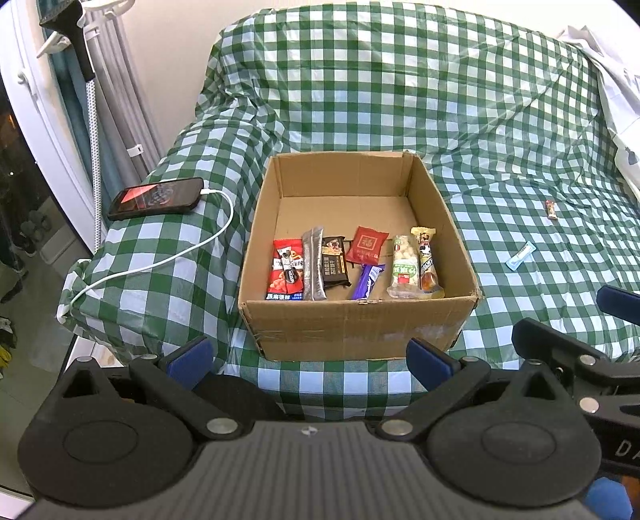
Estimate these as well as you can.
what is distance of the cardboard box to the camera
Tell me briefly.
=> The range from the camera to the cardboard box is 58.9 cm.
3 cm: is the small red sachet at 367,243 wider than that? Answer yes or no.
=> yes
